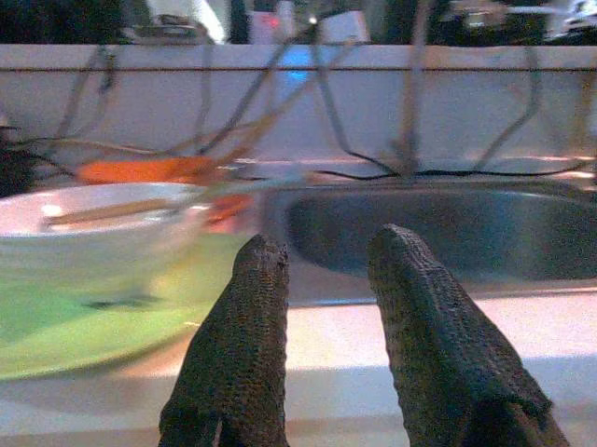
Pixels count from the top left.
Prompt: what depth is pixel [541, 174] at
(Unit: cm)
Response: The depth is 72.6 centimetres.

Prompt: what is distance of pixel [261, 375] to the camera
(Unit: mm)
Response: Estimated at 61 millimetres.

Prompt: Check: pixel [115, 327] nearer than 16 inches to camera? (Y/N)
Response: Y

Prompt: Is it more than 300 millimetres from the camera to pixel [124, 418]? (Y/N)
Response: N

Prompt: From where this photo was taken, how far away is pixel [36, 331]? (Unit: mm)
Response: The camera is 233 millimetres from pixel [36, 331].

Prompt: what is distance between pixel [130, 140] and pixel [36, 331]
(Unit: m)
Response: They're about 0.486 metres apart.

